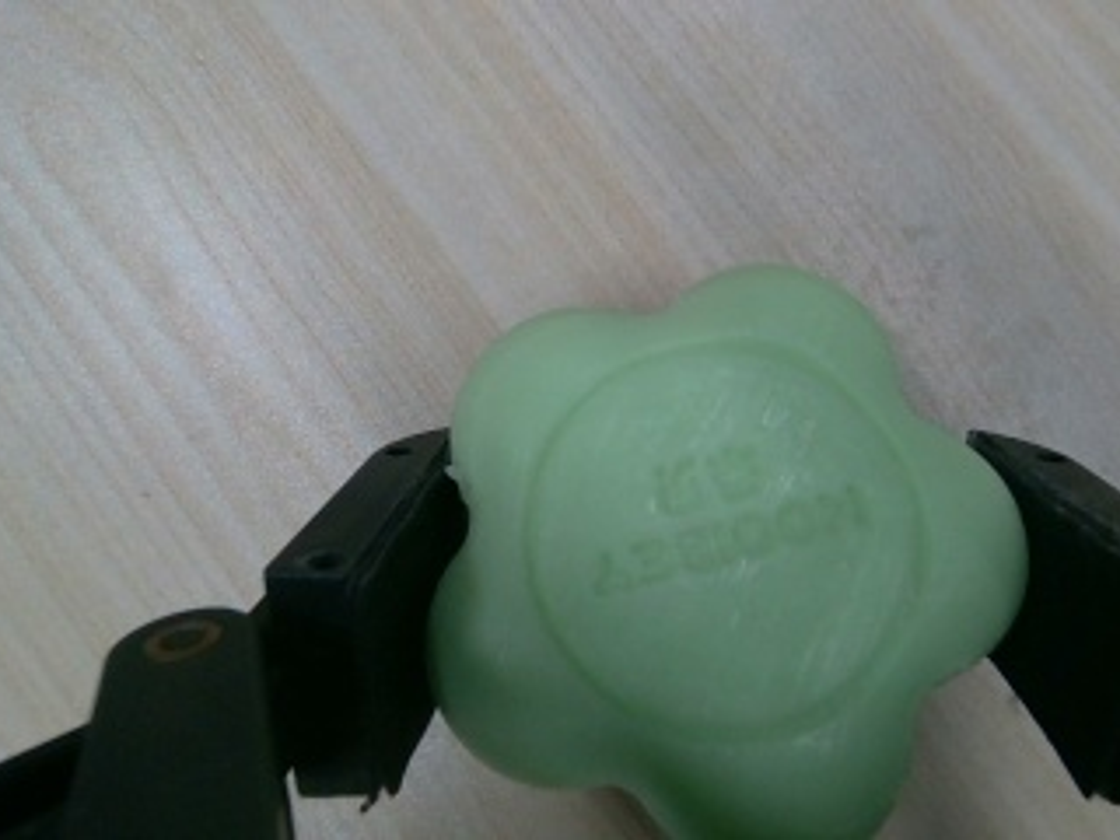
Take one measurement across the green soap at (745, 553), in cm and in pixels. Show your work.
True span ~ 5.5 cm
Endpoints: (474, 523), (1023, 584)
Span in the image = sqrt((1023 - 474)**2 + (584 - 523)**2) = 552 px
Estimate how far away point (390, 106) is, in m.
0.115
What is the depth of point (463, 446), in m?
0.079
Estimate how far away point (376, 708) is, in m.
0.068
